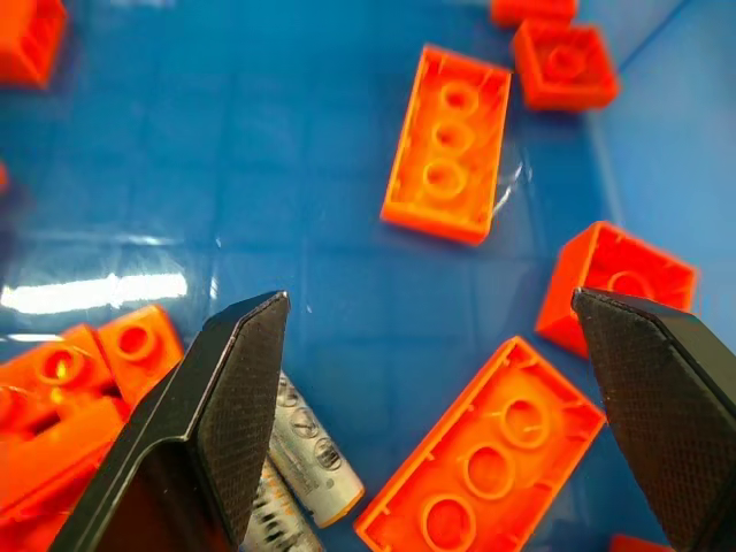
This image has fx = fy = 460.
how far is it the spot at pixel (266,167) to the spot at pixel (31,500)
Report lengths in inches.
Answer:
Around 4.2 inches
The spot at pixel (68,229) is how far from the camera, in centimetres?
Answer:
Around 13.2 centimetres
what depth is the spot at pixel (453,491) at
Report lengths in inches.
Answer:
Around 4.5 inches
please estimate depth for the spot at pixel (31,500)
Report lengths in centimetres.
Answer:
Around 9.6 centimetres
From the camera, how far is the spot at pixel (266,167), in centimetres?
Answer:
Around 15.0 centimetres
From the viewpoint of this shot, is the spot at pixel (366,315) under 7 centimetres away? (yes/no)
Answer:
No
